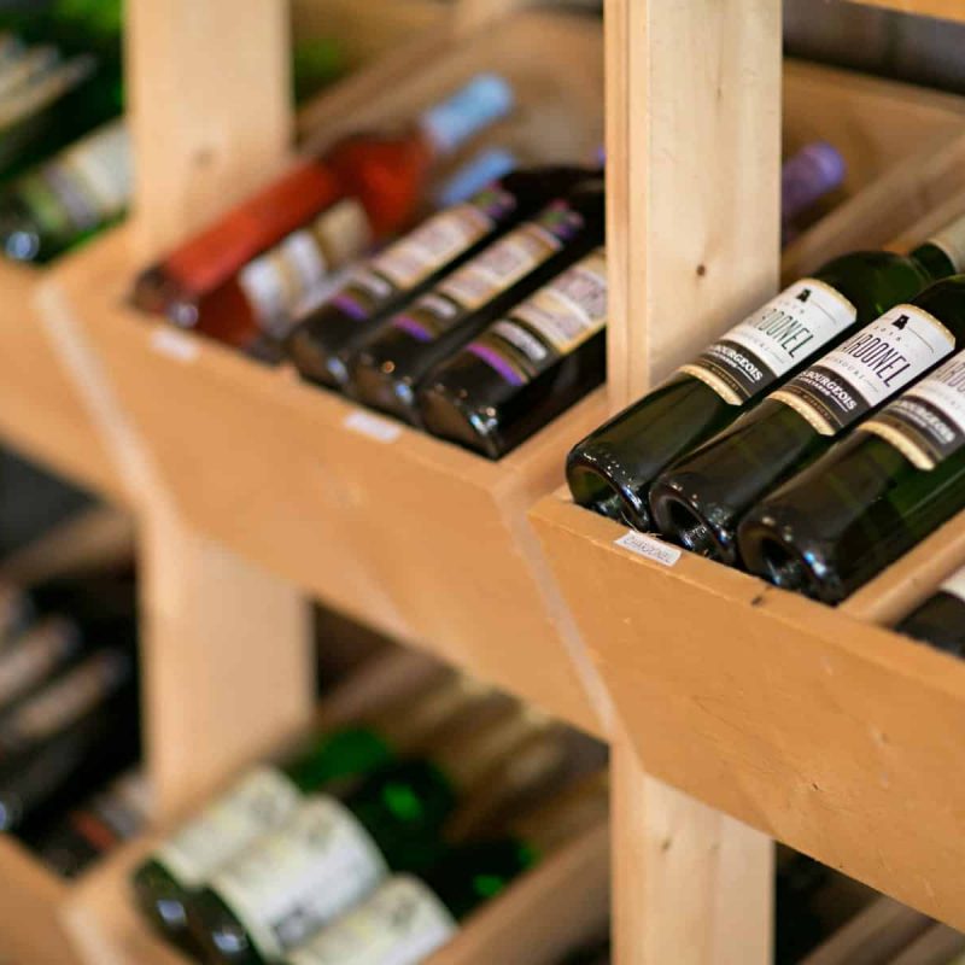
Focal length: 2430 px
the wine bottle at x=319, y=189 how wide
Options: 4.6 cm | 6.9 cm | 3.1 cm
6.9 cm
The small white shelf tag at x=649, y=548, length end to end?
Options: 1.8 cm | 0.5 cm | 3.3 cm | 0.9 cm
3.3 cm
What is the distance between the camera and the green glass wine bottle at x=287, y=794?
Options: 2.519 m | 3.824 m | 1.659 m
1.659 m
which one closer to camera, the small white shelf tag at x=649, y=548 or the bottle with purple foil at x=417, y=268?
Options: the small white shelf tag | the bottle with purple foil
the small white shelf tag
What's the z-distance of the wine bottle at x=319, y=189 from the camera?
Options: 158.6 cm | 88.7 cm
158.6 cm
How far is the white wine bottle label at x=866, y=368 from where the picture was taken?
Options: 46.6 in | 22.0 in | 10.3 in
46.6 in
